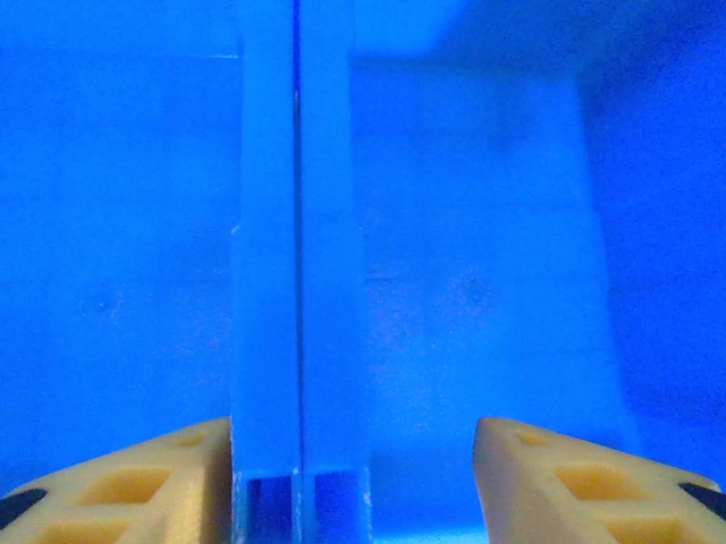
### Camera-wise, the spot at pixel column 210, row 502 or the spot at pixel column 483, row 82, which is closer?
The spot at pixel column 210, row 502

### Tell me the distance from the camera to the spot at pixel column 584, row 343.
7.7 inches

### I'd like the distance from the camera to the spot at pixel column 136, row 35.
7.0 inches

### Find the real distance, not the image one, between the spot at pixel column 86, row 470 and the spot at pixel column 136, row 35.
6.8 inches

### i need the depth for the spot at pixel column 86, row 470
2.7 inches

